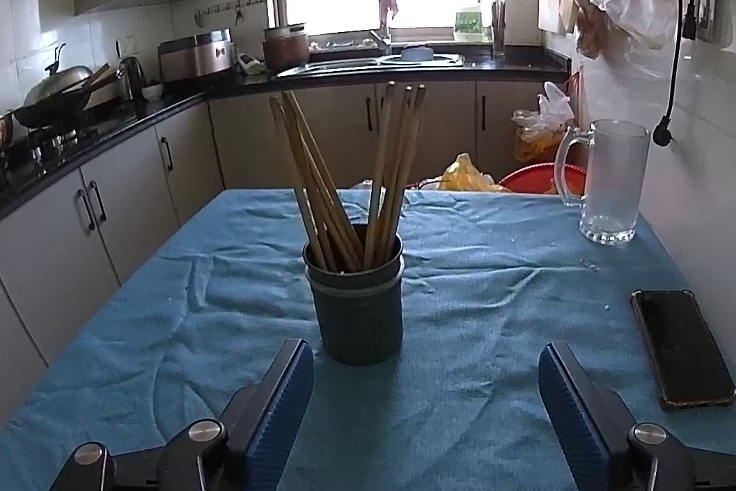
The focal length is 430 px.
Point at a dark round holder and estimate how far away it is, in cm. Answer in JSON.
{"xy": [356, 304], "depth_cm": 32.8}
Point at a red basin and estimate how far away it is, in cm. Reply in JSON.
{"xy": [534, 179], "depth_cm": 105.7}
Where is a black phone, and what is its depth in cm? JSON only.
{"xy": [684, 349], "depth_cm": 34.2}
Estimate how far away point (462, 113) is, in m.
1.523
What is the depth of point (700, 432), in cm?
26.9
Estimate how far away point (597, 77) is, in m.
1.085
